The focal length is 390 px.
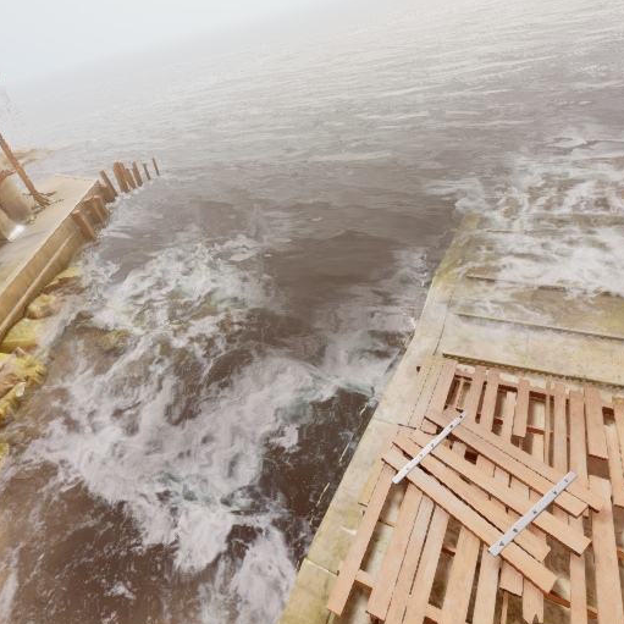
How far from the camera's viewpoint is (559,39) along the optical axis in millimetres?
36433

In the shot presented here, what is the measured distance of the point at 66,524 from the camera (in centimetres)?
772

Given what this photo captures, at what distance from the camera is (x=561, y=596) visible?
4.75 m

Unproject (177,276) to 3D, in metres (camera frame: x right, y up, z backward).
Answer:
(-5.55, 1.46, -15.70)

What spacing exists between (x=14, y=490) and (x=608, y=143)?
24.7m

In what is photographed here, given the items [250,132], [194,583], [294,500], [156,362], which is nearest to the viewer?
[194,583]

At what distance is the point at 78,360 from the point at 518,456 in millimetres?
11734

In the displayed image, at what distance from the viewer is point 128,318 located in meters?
12.9

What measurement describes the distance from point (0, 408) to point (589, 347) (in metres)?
14.0

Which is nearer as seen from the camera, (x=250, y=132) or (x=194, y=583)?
(x=194, y=583)

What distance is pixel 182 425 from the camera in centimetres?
949

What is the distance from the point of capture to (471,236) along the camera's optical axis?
505 inches

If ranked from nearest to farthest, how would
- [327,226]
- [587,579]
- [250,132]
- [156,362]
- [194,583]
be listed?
[587,579] < [194,583] < [156,362] < [327,226] < [250,132]

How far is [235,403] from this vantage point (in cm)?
982

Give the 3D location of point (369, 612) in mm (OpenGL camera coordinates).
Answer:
(650, -3485, -4640)

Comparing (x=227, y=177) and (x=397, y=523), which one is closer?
(x=397, y=523)

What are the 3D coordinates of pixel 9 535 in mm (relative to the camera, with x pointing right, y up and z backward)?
(-6033, -4436, -7480)

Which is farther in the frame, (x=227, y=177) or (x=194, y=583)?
(x=227, y=177)

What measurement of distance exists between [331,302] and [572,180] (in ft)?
34.4

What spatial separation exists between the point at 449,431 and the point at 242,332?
6736mm

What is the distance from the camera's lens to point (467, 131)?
2272cm

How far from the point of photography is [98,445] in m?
9.27

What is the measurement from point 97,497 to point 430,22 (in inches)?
3286
